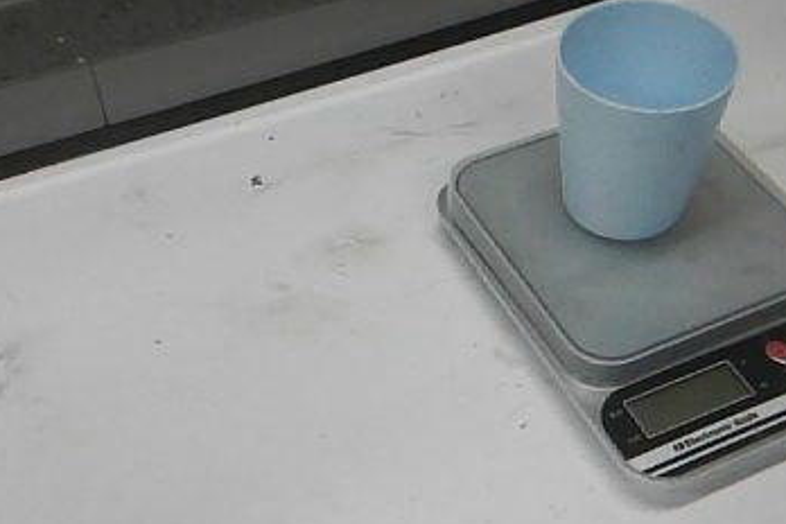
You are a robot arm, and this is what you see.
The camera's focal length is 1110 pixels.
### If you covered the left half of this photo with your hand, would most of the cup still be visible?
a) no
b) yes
b

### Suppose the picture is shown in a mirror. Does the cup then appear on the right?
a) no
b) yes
a

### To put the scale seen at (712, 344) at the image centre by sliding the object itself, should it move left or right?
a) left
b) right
a

